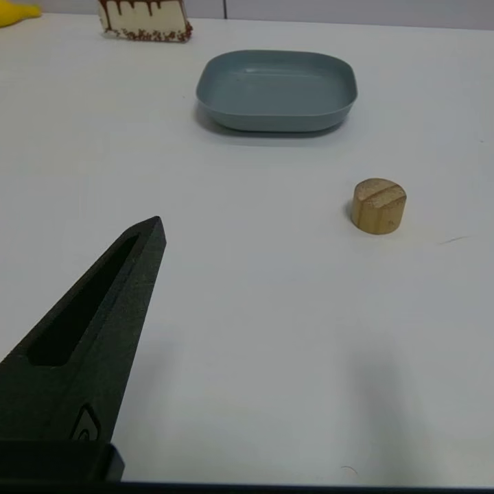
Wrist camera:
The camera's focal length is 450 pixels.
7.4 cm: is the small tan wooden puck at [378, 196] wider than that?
No
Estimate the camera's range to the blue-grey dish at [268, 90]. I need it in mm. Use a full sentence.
The distance between the lens and the blue-grey dish at [268, 90] is 415 mm.
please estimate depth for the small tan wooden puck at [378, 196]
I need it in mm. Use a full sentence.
From where the picture was taken, the small tan wooden puck at [378, 196] is about 269 mm away.
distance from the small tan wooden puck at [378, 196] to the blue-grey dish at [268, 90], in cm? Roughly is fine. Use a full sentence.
The distance of the small tan wooden puck at [378, 196] from the blue-grey dish at [268, 90] is about 20 cm.
